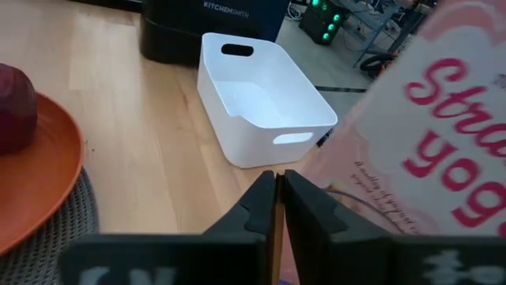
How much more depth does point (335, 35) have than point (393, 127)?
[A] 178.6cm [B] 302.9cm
[B] 302.9cm
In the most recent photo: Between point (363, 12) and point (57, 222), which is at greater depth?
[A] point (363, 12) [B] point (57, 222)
[A] point (363, 12)
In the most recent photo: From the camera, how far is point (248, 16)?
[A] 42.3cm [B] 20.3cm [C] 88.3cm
[A] 42.3cm
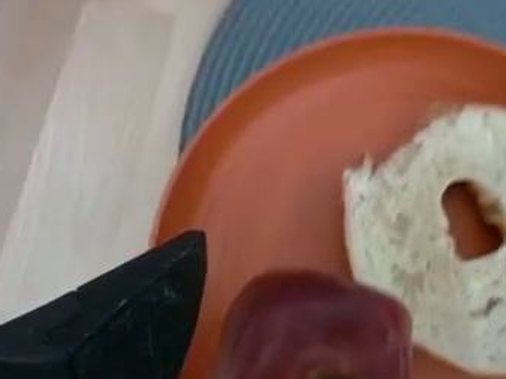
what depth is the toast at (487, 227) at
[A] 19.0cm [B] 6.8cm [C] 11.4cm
[A] 19.0cm
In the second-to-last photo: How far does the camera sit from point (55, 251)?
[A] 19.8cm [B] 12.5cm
[A] 19.8cm
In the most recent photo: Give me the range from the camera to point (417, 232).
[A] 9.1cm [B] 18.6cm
[B] 18.6cm
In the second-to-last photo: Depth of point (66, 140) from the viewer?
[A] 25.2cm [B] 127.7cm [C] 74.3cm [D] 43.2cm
[A] 25.2cm
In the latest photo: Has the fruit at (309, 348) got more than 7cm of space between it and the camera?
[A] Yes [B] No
[A] Yes
